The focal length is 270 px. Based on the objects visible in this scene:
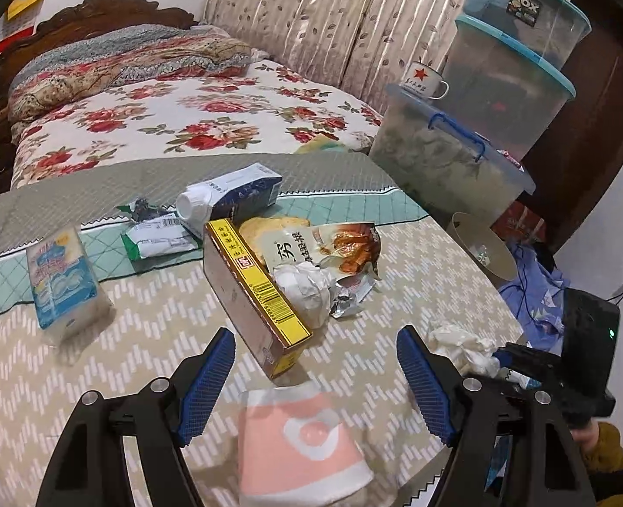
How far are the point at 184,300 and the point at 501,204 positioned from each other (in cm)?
70.1

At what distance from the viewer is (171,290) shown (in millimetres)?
214

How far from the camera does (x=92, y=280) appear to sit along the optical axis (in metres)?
0.152

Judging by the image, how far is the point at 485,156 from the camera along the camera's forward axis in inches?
19.44

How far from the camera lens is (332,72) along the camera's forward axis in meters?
1.255

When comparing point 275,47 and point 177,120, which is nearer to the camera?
point 177,120

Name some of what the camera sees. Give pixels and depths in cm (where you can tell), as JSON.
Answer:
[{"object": "enamel mug", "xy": [424, 80], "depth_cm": 52.1}, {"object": "white paper ball", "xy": [303, 287], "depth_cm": 18.8}, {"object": "snack bag", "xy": [324, 247], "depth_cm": 27.5}, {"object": "yellow box", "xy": [255, 295], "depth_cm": 16.9}, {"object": "blue tissue pack", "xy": [64, 278]}, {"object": "zigzag-patterned cover", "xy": [433, 269], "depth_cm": 36.4}]

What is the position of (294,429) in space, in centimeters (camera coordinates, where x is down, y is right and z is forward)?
(10.3, -1.1, 13.2)

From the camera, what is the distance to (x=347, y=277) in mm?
269

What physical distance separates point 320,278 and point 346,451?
4.95 inches

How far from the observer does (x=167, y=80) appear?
3.024 feet

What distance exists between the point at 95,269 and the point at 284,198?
260 mm

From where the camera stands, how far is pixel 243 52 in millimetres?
1122

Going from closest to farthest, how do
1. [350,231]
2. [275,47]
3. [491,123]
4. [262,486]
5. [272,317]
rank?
[262,486], [272,317], [350,231], [491,123], [275,47]

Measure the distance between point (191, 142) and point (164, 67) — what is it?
2.883 feet

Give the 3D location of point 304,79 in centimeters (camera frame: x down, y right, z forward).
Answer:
(-101.9, -4.7, 132.3)

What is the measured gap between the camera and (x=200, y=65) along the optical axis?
1041mm

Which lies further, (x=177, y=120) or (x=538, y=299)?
(x=538, y=299)
